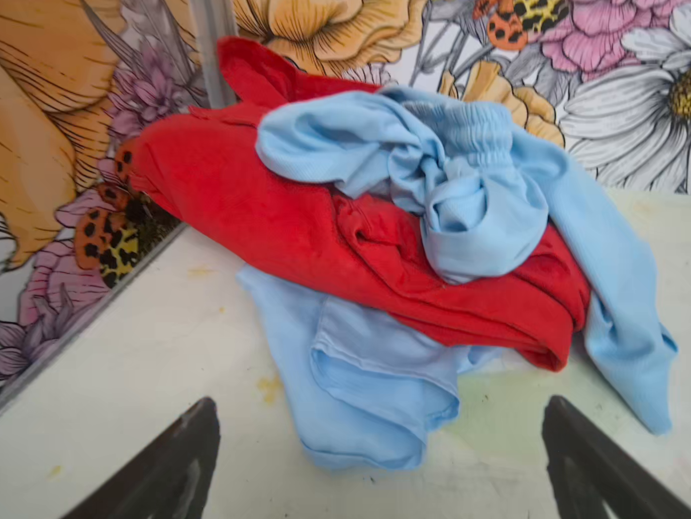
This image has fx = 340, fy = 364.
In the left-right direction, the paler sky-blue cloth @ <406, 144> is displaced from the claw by 1.8 centimeters right.
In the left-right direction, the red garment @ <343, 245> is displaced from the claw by 2.3 centimeters left.
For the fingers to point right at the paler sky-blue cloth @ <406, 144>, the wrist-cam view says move up.
